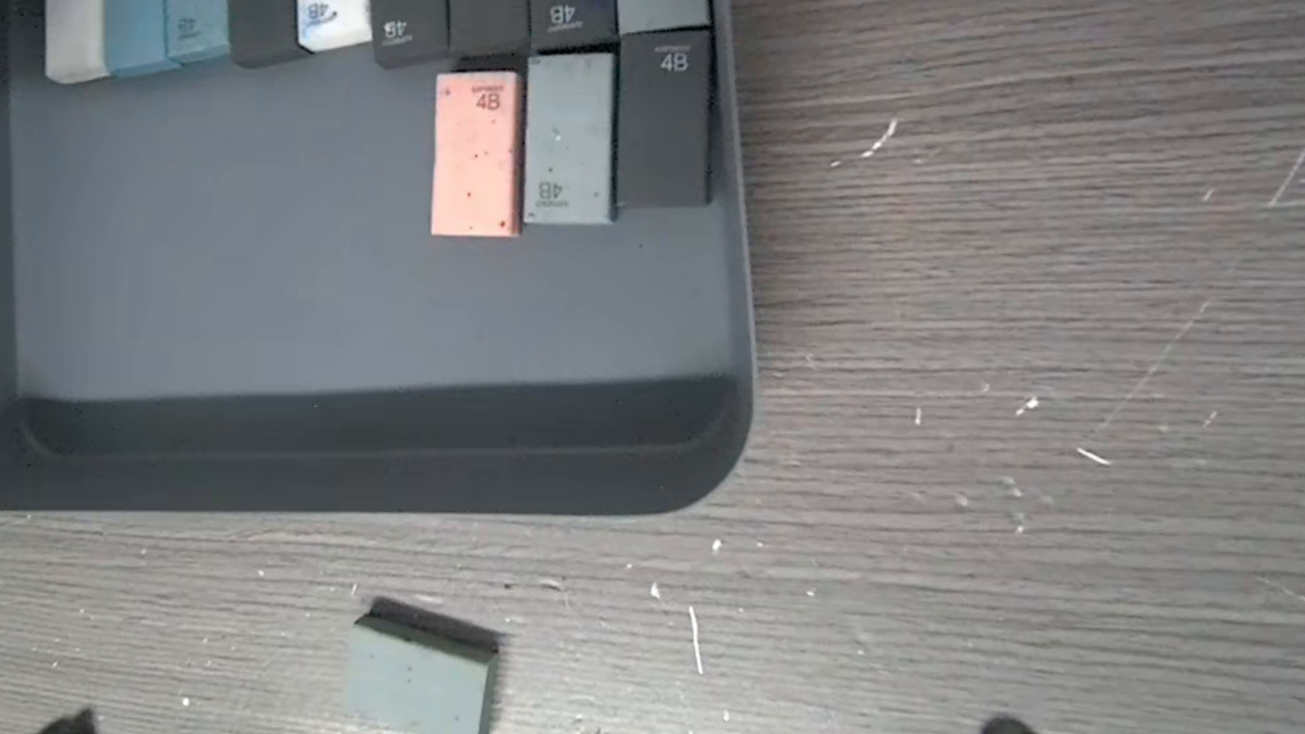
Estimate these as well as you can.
[request] Which border of the image, right or left, is farther from the grey eraser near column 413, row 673?
[reply] right
[request] To set a cup down as far from the grey eraser as possible, which side of the image should it go on, right or left?
[reply] right
